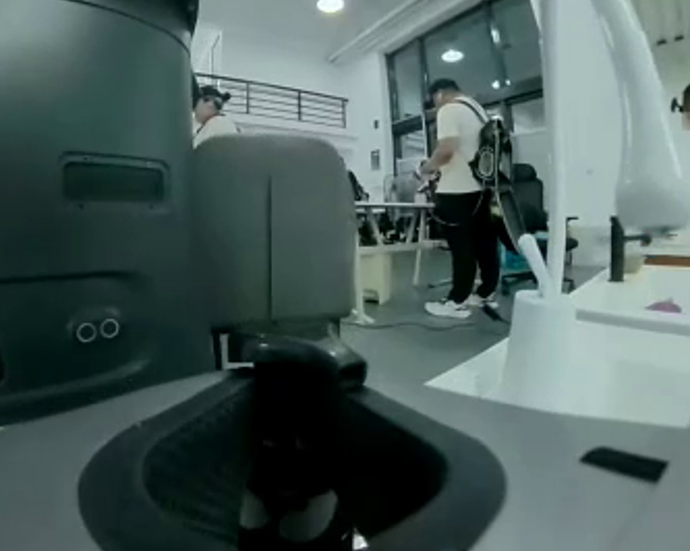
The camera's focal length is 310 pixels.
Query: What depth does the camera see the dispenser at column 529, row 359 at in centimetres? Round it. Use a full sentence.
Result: In this image, the depth of the dispenser at column 529, row 359 is roughly 26 cm.
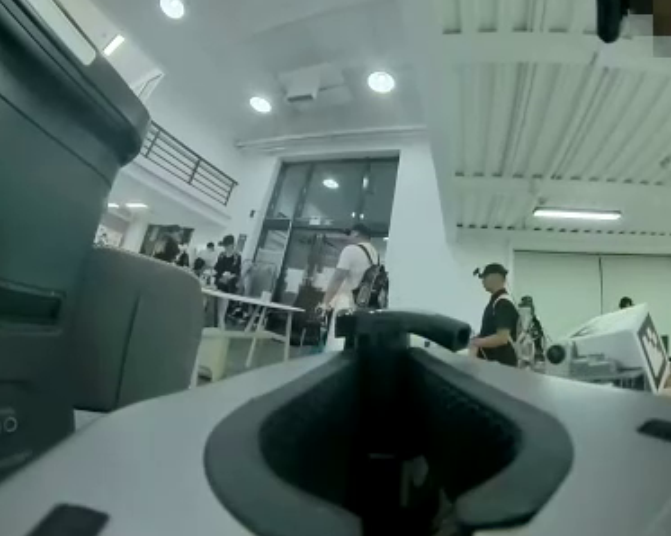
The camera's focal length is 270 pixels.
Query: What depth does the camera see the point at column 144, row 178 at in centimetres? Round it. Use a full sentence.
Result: In this image, the depth of the point at column 144, row 178 is roughly 440 cm.
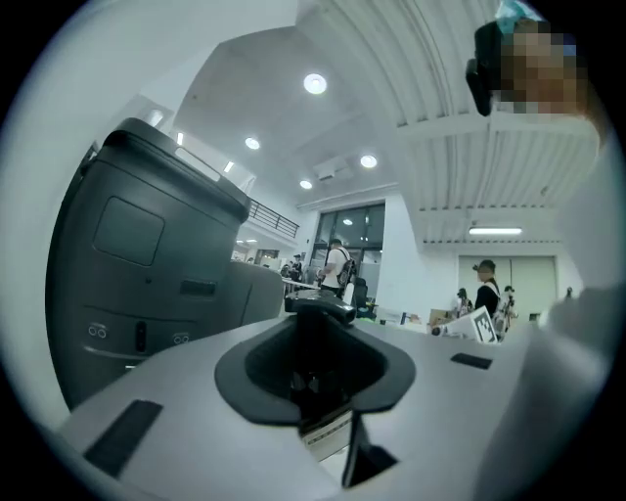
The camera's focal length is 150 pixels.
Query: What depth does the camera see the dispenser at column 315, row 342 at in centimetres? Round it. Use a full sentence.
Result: In this image, the depth of the dispenser at column 315, row 342 is roughly 9 cm.
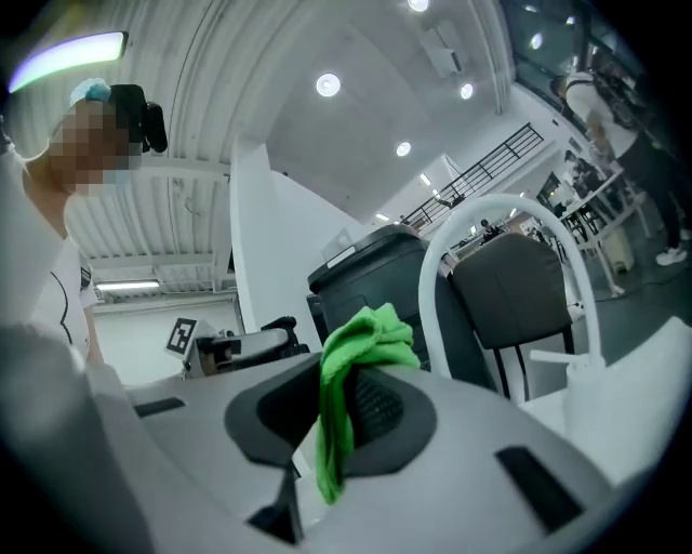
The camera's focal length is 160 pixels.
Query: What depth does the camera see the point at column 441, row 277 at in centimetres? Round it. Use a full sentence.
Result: In this image, the depth of the point at column 441, row 277 is roughly 51 cm.
